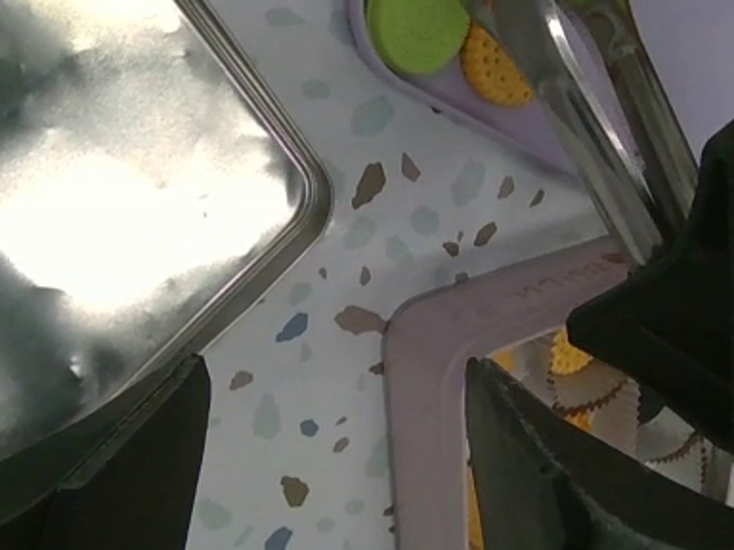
- From the camera's perspective, if the gripper moves sideways to knock the round dotted cookie @ [488, 69] aside, is the gripper side farthest from the round dotted cookie @ [488, 69] its left or right?
- Left.
- If the round dotted cookie @ [488, 69] were moved to the opposite side of the gripper, would it then be to the left of the gripper from the camera's view?
- Yes.
- Suppose someone pokes the tray @ [731, 54] so it slides left in the picture; does it go toward the centre or away from the centre of the frame?
- Toward the centre.
- Would turning the camera left swing it away from or toward the tray @ [731, 54]?
- Away from.
